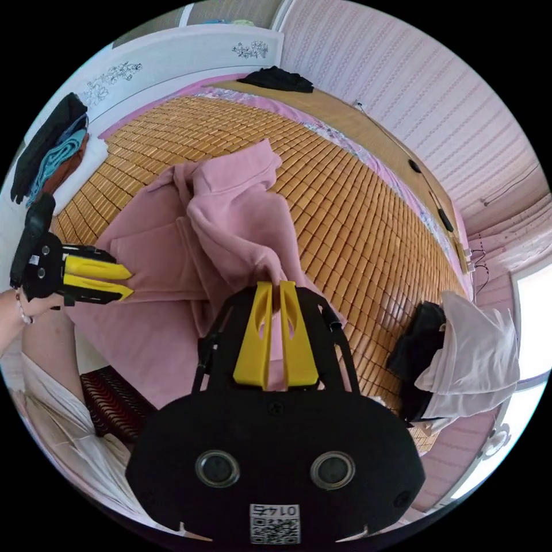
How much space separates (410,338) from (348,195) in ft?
1.399

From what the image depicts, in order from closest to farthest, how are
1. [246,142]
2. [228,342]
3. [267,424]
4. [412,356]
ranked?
[267,424] < [228,342] < [412,356] < [246,142]

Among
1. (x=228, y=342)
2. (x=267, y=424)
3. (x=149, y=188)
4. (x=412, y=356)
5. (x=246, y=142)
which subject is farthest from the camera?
(x=246, y=142)

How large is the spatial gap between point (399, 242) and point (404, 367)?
14.28 inches

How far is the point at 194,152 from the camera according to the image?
0.320 meters

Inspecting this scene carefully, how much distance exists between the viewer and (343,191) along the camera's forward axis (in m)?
0.400

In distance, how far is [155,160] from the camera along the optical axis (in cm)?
29.2

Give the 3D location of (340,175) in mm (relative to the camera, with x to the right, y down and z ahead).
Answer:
(200, -335, 421)

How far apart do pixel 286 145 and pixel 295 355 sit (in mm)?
565

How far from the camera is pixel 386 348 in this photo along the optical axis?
32.0 cm

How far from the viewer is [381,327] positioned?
329 millimetres

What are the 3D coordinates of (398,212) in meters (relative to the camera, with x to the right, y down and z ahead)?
(0.447, -0.253, 0.458)

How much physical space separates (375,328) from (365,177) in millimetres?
503

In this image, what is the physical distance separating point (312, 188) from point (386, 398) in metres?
0.583

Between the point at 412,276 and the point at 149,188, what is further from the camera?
the point at 412,276

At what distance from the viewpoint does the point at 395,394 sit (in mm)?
300

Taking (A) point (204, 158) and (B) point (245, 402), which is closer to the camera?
(B) point (245, 402)

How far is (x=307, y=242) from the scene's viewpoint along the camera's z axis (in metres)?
0.339

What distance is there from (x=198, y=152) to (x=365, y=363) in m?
0.669

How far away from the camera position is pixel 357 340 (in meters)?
0.306

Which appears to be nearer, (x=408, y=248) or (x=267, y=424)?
(x=267, y=424)

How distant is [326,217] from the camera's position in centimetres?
36.3

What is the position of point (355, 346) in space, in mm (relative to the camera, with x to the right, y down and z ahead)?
(167, 136, 301)
